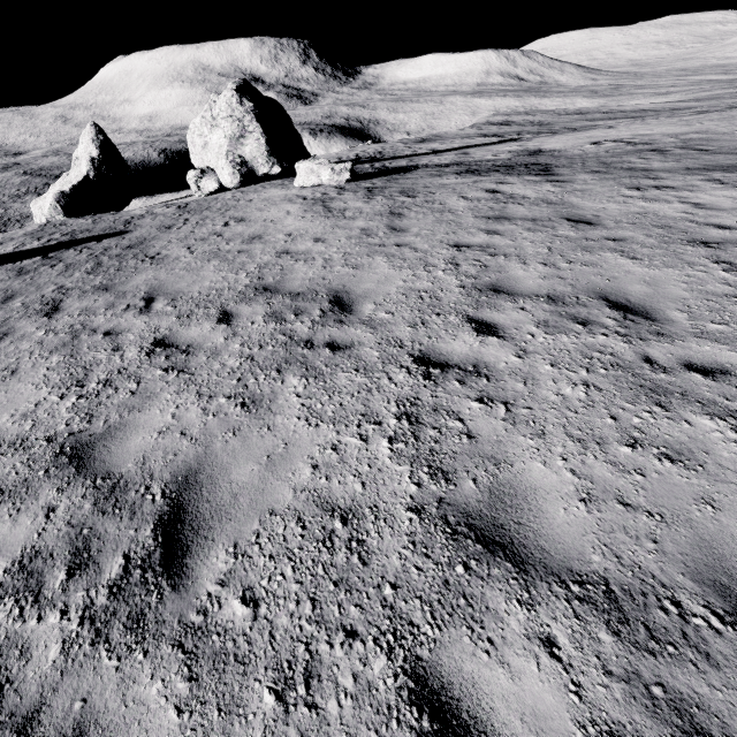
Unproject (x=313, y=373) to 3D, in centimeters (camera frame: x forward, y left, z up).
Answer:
(457, 68, -6)

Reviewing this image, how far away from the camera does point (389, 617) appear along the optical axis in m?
2.37

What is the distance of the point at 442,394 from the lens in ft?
13.1

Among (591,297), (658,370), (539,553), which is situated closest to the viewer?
(539,553)

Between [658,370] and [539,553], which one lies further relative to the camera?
[658,370]

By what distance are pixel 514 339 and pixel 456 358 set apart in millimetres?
839

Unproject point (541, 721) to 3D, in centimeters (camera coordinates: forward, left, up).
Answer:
(191, -90, -183)

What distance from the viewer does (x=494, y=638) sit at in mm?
2219

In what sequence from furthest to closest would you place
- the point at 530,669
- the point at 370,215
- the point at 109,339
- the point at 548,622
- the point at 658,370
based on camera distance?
the point at 370,215 → the point at 109,339 → the point at 658,370 → the point at 548,622 → the point at 530,669

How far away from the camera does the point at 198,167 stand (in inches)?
952

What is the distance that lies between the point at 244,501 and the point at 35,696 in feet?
5.22

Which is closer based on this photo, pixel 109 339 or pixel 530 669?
pixel 530 669

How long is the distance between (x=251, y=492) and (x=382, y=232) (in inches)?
298

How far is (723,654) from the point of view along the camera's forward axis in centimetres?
204

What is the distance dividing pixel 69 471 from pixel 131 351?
2355 mm

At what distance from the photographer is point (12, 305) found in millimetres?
8023

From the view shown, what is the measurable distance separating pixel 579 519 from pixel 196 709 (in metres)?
2.76

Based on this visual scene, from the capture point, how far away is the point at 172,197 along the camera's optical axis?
5684 cm

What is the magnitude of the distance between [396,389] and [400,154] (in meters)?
39.4

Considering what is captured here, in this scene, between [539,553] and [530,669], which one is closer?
[530,669]

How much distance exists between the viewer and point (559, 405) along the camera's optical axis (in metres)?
3.67

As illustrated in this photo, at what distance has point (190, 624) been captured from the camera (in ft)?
8.11

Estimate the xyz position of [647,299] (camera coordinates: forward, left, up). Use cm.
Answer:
(507, -384, 94)
